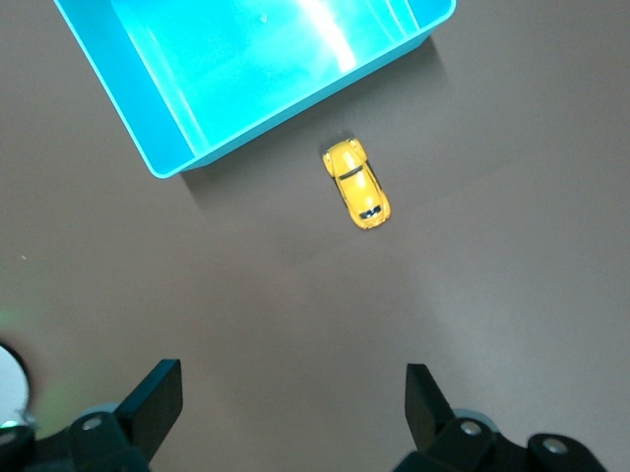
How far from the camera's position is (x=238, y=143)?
41.7 cm

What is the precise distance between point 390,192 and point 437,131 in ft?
0.286

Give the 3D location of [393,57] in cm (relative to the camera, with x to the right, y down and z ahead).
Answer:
(8.0, -19.5, 40.4)

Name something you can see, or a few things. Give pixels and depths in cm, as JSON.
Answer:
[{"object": "car", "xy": [356, 184], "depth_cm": 42.5}, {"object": "bin", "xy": [256, 70], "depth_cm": 44.3}]

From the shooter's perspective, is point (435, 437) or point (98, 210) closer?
point (435, 437)

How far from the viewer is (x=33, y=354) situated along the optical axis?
556 millimetres

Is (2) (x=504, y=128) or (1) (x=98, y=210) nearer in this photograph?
(2) (x=504, y=128)

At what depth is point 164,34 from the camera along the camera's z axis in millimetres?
445

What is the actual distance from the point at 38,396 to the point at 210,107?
505 millimetres

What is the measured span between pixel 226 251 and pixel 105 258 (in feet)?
0.559

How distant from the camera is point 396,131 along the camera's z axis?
0.443m

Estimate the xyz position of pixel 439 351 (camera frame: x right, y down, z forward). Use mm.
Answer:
(157, 144, 492)

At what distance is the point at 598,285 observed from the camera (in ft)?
1.492

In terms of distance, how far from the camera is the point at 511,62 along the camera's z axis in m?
0.415

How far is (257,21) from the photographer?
0.432 m

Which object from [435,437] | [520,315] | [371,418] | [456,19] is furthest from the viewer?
[371,418]

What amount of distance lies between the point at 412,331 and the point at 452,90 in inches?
11.60

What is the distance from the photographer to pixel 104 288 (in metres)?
0.522
